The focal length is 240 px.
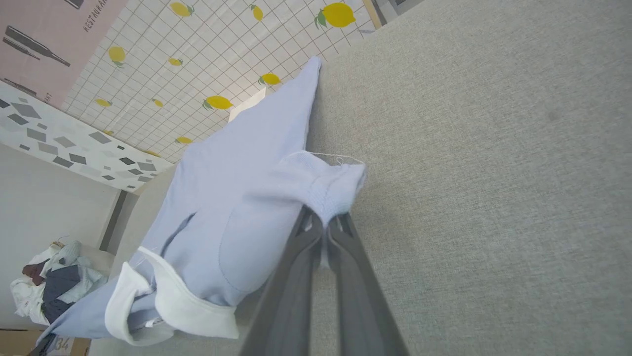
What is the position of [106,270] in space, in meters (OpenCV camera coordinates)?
(-1.189, 0.529, 1.325)

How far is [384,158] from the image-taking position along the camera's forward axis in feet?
0.789

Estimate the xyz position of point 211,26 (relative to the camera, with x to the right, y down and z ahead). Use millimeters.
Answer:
(-344, -488, 775)

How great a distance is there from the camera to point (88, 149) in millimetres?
1224

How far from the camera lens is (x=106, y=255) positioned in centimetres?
145.7

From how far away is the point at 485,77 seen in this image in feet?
0.723

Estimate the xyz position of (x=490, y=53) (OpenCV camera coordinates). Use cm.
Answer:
(16.5, -11.8, 22.8)

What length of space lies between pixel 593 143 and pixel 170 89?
116.9 centimetres

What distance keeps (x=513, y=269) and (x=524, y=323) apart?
0.103 ft

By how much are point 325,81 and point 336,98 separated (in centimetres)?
5.4

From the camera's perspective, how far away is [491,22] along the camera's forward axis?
0.798ft

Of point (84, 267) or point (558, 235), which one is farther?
point (84, 267)

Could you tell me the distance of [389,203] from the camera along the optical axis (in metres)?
0.217

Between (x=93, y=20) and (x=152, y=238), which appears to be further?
(x=93, y=20)

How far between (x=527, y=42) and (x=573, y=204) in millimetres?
153

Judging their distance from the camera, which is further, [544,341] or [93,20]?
[93,20]

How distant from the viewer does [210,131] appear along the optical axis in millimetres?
1177

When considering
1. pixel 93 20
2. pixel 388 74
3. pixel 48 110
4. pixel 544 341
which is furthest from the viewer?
pixel 48 110

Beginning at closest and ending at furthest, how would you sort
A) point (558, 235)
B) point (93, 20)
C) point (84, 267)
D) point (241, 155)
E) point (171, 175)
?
point (558, 235), point (241, 155), point (171, 175), point (93, 20), point (84, 267)

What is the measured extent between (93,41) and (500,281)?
1196mm

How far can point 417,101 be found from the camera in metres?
0.249

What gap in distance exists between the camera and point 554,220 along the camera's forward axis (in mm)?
156

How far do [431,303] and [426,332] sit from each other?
0.72 inches
